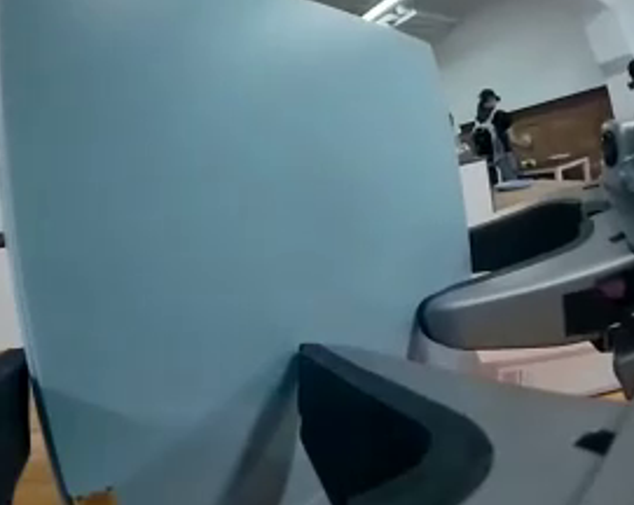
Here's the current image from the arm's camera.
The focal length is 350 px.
closer to camera: pixel 433,146 or the blue folder at 211,265?

Should be the blue folder at 211,265.

What depth does the camera see pixel 193,354 at?

About 7.9 cm.

Next: pixel 457,22 or pixel 256,43, which is closer to the camera?

Pixel 256,43 is closer to the camera.

checking depth order, pixel 97,134 or pixel 218,132 nearer the camera?

Pixel 97,134 is closer to the camera.

Give the 3D distance separating the blue folder at 211,265 and pixel 433,146.

Straight line: 11.8 cm.

need distance pixel 256,43 to pixel 197,417

Around 10.1 cm.

